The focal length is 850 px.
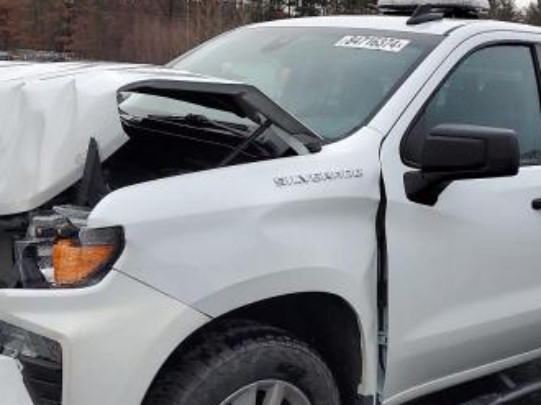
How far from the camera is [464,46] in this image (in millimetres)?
3540

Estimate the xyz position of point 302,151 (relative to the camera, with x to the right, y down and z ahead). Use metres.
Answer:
(0.11, -0.17, 2.90)

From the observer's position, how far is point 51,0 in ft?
258

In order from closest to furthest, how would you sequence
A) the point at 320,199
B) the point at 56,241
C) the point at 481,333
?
1. the point at 56,241
2. the point at 320,199
3. the point at 481,333

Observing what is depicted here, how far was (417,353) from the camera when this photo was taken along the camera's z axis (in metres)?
3.21

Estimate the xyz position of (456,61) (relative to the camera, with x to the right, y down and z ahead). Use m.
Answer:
(0.76, -0.57, 3.48)

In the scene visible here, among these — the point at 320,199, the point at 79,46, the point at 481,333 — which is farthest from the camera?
the point at 79,46

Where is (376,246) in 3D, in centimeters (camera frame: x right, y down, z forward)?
(37, 16, 299)

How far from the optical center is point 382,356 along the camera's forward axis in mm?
3081

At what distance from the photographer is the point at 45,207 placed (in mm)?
2674

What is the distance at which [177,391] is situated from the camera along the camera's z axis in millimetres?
2511

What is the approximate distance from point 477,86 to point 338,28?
2.39 feet

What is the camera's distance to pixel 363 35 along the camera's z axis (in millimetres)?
3795

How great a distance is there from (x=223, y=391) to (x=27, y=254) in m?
0.70

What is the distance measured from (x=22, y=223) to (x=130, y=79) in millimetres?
560

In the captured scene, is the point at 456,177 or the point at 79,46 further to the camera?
the point at 79,46

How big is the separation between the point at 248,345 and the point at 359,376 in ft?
1.89

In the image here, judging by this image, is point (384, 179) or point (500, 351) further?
point (500, 351)

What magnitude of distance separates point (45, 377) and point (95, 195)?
59cm

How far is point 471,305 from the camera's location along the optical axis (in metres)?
3.38

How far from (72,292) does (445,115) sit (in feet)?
5.79

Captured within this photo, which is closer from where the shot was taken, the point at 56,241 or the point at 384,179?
the point at 56,241

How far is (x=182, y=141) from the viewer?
3203 millimetres
